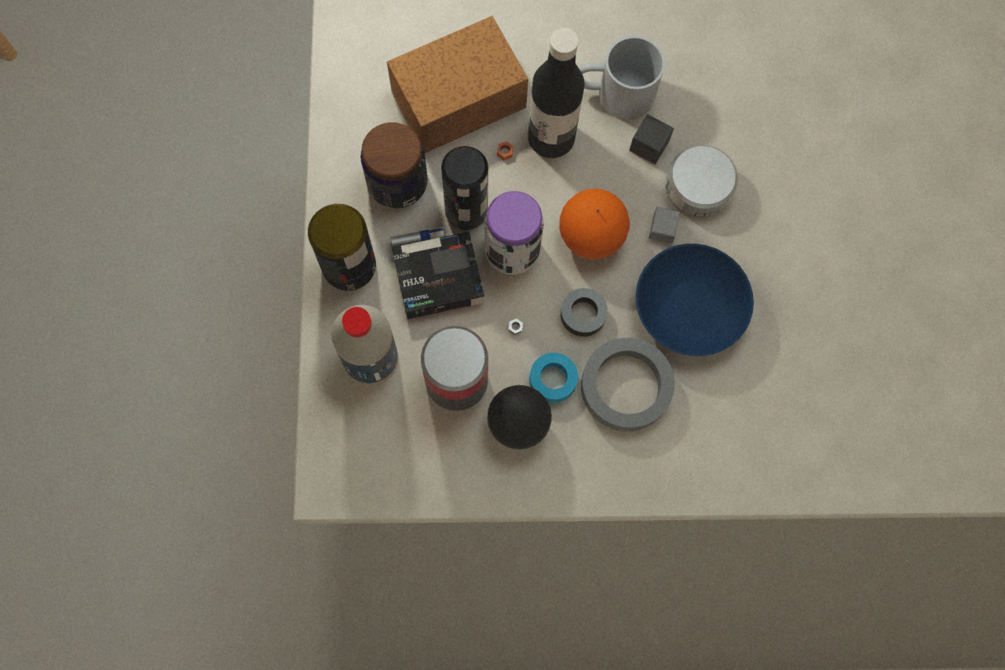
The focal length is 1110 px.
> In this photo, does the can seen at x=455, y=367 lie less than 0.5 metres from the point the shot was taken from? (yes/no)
no
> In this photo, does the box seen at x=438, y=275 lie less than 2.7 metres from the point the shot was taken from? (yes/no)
yes
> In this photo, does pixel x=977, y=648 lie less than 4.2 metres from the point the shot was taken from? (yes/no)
yes
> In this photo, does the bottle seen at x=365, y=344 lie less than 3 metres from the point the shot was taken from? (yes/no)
yes
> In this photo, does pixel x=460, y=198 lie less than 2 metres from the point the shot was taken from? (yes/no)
yes
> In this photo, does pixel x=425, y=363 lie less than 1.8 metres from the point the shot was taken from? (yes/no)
yes
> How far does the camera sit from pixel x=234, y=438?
Pixel x=234, y=438 appears at a camera distance of 1.99 metres.
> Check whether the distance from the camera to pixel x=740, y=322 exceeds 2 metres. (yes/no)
no
